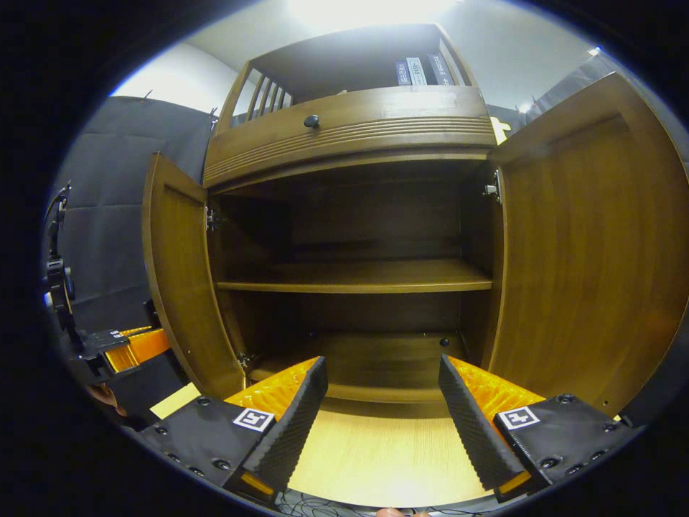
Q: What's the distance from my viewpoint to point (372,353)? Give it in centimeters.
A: 60.6
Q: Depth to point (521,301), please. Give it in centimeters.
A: 21.3
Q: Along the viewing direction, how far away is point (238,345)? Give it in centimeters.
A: 48.9
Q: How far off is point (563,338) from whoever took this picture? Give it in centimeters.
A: 12.1
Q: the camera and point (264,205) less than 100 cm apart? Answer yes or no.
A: yes
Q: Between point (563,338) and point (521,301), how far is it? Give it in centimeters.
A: 9.7
